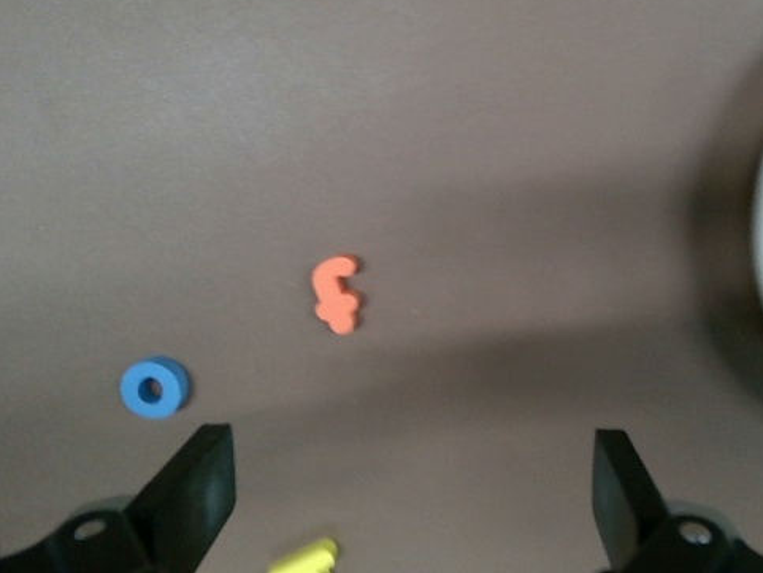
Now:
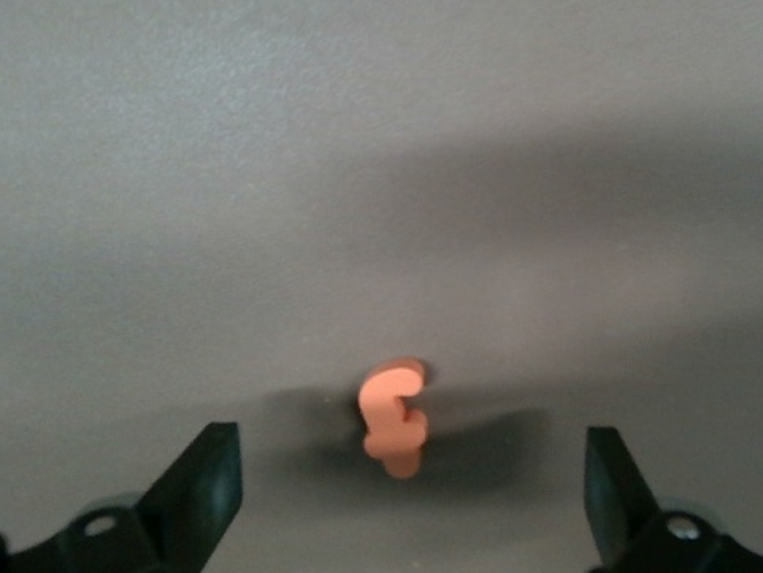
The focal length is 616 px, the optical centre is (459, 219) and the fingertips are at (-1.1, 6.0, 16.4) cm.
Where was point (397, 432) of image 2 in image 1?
[338, 301]
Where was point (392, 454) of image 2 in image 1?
[335, 316]
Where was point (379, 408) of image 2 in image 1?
[326, 285]
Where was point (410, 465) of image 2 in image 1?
[347, 324]
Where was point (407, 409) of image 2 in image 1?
[344, 286]
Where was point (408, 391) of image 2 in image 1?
[345, 273]
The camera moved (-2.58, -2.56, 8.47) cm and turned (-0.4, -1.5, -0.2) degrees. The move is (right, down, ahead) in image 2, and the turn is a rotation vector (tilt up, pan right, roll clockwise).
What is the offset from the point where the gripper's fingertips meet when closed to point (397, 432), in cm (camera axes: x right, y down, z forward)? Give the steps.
Match in image 1: (338, 301)
Lens distortion: small
Without the rotation = (338, 301) rotated by (0.4, 1.5, 0.2) degrees = (354, 296)
Disparity in y = 296 - 432 = -136 px
Pixels from centre = 296 - 219 = 77 px
Depth = (focal length · move down - pixels from centre · move ahead) / disparity = (616 · (-2.56) - 77 · 8.47) / (-136) = (-1576.96 - 652.19) / (-136) = -2229.15 / (-136) = 16.4 cm
Right of the camera = (x - centre x) · depth / focal length = (397 - 459) · 16.4 / 616 = -1.7 cm
Down from the camera = (y - centre y) · depth / focal length = (432 - 219) · 16.4 / 616 = 5.7 cm
From the fingertips = (right, down, depth) - fingertips = (-1.7, 5.7, 16.4) - (-1.1, 6.0, 16.4) = (-0.6, -0.3, 0.0) cm
Between the fingers? yes
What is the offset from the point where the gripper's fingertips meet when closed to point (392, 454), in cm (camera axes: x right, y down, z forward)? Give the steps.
Match in image 1: (335, 316)
Lens distortion: small
Without the rotation = (335, 316) rotated by (0.4, 1.5, 0.2) degrees = (351, 311)
Disparity in y = 311 - 454 = -143 px
Pixels from centre = 311 - 219 = 92 px
Depth = (focal length · move down - pixels from centre · move ahead) / disparity = (616 · (-2.56) - 92 · 8.47) / (-143) = (-1576.96 - 779.24) / (-143) = -2356.2 / (-143) = 16.5 cm
Right of the camera = (x - centre x) · depth / focal length = (392 - 459) · 16.5 / 616 = -1.8 cm
Down from the camera = (y - centre y) · depth / focal length = (454 - 219) · 16.5 / 616 = 6.3 cm
From the fingertips = (right, down, depth) - fingertips = (-1.8, 6.3, 16.5) - (-1.1, 6.0, 16.4) = (-0.7, 0.3, 0.1) cm
Between the fingers? yes
